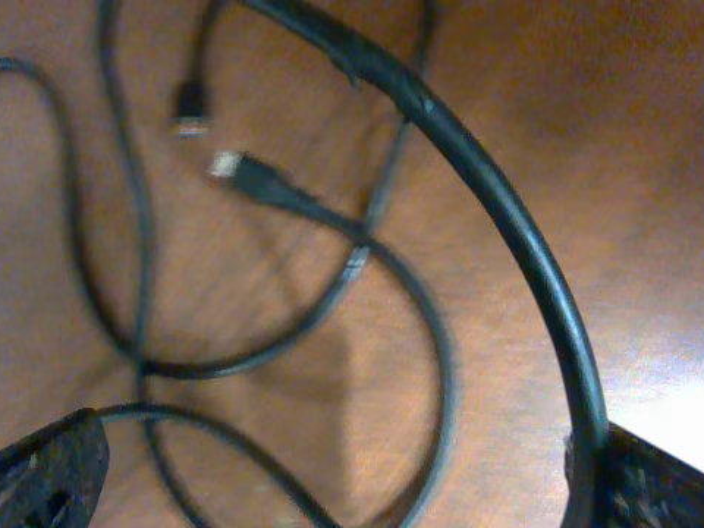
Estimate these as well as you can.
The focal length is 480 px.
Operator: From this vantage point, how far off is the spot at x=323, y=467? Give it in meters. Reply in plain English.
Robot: From the viewpoint of this photo, the spot at x=323, y=467 is 0.182 m away.
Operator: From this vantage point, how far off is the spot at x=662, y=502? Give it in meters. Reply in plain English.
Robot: From the viewpoint of this photo, the spot at x=662, y=502 is 0.070 m away.
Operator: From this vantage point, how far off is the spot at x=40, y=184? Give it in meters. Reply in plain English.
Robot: From the viewpoint of this photo, the spot at x=40, y=184 is 0.227 m away.
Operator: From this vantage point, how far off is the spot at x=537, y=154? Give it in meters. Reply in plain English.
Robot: From the viewpoint of this photo, the spot at x=537, y=154 is 0.193 m away.
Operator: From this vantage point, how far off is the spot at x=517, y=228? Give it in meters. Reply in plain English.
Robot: From the viewpoint of this photo, the spot at x=517, y=228 is 0.078 m away.
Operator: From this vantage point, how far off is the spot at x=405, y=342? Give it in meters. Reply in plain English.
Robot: From the viewpoint of this photo, the spot at x=405, y=342 is 0.186 m away.
